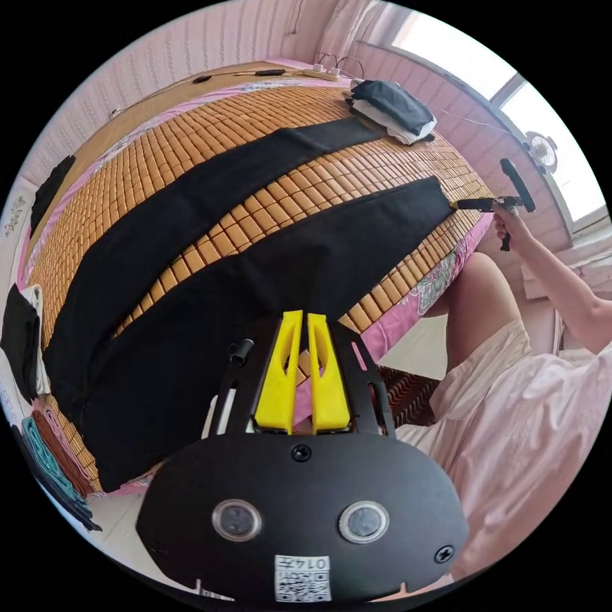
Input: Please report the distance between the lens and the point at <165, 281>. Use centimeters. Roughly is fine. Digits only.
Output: 21
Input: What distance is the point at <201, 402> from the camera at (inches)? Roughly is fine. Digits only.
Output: 7
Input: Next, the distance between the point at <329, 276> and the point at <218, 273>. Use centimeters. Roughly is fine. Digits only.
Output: 15
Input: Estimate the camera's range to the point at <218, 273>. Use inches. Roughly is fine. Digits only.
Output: 8
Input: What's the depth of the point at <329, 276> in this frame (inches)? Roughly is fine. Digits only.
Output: 9
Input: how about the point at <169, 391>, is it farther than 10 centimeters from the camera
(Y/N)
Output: Y
